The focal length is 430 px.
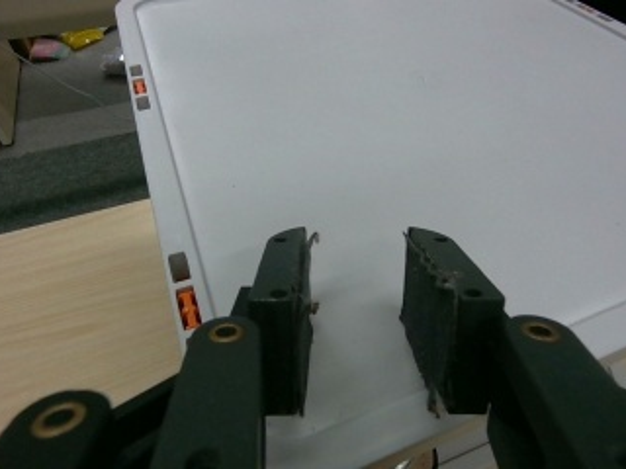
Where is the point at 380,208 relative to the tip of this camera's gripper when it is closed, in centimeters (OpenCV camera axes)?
(0.8, -1.5, 1.3)

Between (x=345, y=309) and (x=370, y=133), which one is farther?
(x=370, y=133)

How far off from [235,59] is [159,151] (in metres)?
0.071

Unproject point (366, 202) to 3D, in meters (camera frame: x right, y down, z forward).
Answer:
(0.017, -0.010, 0.134)

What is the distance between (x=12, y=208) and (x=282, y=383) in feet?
4.680

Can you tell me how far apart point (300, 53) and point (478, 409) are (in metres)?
0.172

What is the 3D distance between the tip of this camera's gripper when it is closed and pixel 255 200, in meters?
0.042

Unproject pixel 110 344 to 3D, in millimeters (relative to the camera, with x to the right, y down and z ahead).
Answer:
(-134, 74, 285)

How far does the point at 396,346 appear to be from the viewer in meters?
0.088

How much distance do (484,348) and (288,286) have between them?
1.37 inches

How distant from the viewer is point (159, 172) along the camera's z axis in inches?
5.48

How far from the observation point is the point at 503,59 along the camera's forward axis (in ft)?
0.628

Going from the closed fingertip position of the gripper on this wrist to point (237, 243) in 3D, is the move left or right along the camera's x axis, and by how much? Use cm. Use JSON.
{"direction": "left", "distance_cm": 3.4}

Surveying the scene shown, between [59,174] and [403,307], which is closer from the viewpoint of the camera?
[403,307]

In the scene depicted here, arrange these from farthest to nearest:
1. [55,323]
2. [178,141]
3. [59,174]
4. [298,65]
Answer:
[59,174], [55,323], [298,65], [178,141]

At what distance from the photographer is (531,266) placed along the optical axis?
11.2cm

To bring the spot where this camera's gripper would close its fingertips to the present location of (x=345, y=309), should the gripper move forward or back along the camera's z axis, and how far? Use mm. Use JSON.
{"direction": "back", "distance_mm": 19}

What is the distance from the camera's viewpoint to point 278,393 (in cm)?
7.4

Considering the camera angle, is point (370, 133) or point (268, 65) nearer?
point (370, 133)

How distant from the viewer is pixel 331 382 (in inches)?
3.55

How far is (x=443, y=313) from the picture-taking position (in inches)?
2.90

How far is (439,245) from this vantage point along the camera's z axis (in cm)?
8.8

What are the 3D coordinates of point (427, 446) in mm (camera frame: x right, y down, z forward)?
(22, 40, 79)

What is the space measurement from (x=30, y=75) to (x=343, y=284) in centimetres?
204.0

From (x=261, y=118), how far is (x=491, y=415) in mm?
129

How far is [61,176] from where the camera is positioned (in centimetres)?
130.3

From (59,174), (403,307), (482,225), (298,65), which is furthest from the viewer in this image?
(59,174)
